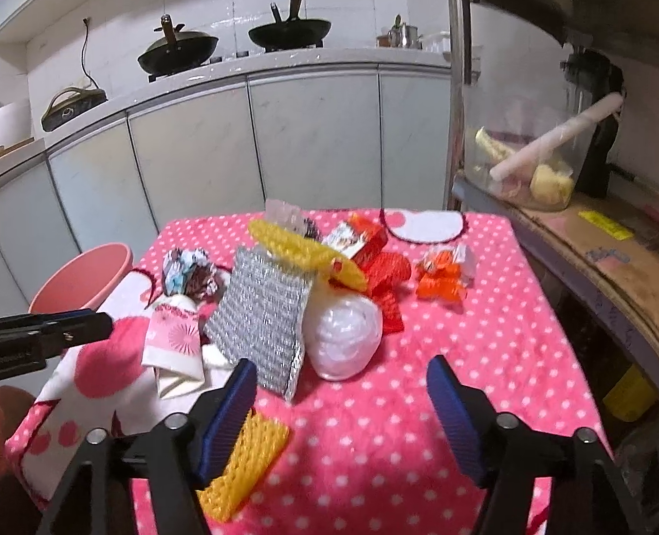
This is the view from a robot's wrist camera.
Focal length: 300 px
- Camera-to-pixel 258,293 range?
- Roughly 8.2 inches
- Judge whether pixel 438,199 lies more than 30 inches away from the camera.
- Yes
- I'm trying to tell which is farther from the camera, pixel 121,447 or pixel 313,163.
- Pixel 313,163
